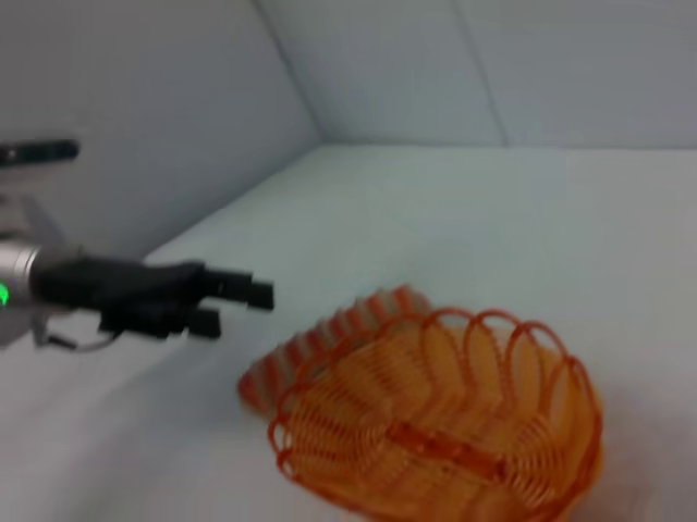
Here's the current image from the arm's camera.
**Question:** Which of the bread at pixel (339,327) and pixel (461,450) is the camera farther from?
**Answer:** The bread at pixel (339,327)

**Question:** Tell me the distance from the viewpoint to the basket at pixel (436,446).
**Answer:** 0.362 meters

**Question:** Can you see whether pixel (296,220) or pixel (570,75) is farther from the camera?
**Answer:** Pixel (296,220)

